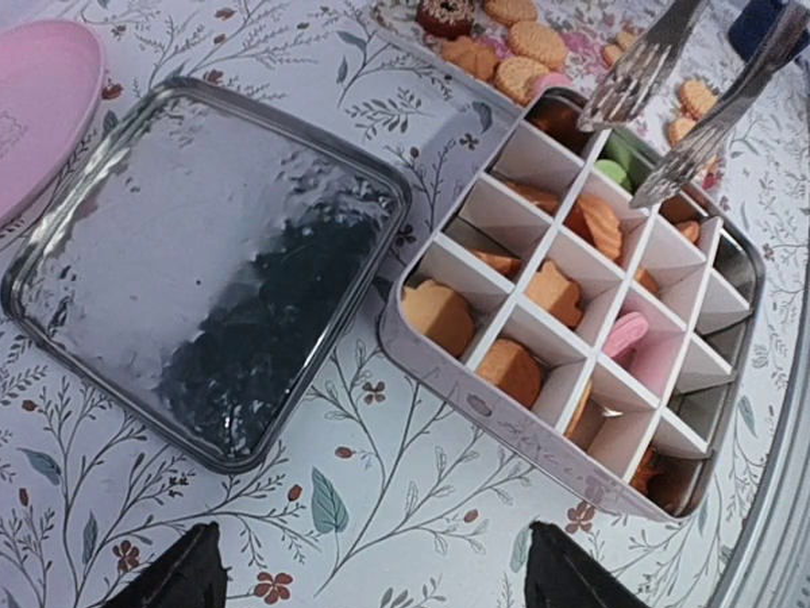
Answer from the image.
(1) left/right + up/down from the gripper's centerline to the lid at <203, 264>
Solution: 9.0 centimetres left, then 1.4 centimetres up
(2) sideways offset the pink plate at <22, 97> vs gripper
Solution: 26.1 centimetres left
(3) How much do I need to move up or down, in my own frame, to center the gripper on the pink plate at <22, 97>?
Solution: 12.9 centimetres up
(4) How far ahead of your fingertips is the pink plate at <22, 97>, counting only the way the gripper faces?
Solution: 22.7 centimetres
